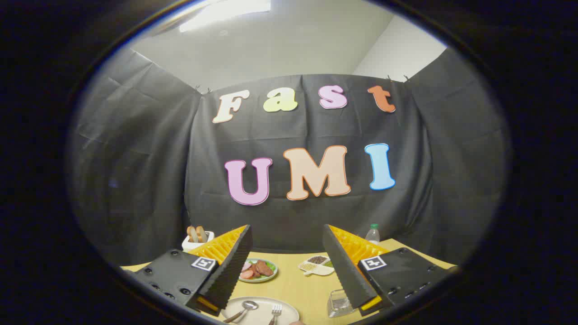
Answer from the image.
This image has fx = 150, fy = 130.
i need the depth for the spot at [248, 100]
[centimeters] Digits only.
91.3
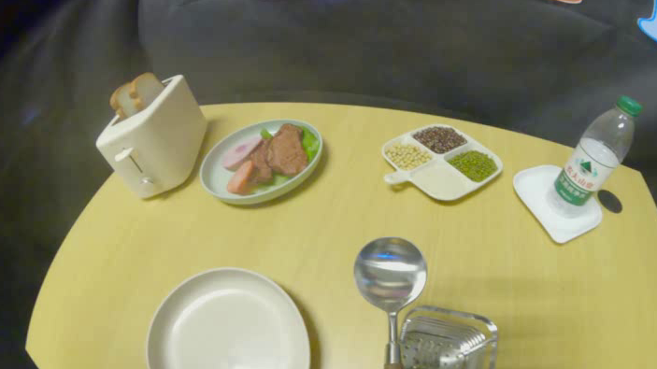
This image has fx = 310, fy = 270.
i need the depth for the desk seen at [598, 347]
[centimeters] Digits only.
19.9
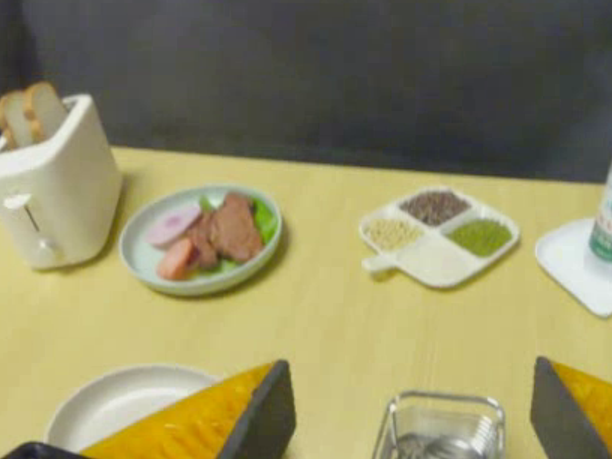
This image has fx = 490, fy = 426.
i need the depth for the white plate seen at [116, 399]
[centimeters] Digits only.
41.1
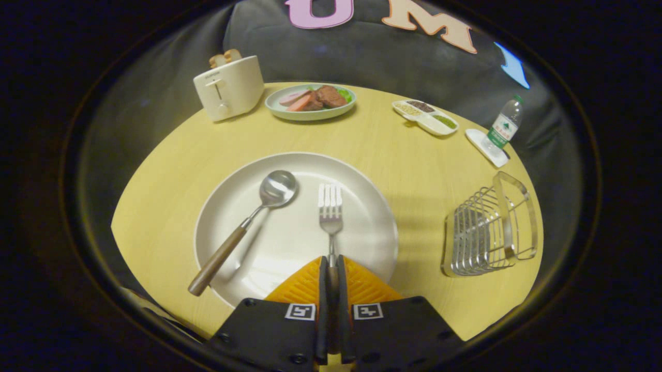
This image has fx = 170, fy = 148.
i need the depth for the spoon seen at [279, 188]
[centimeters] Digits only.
19.6
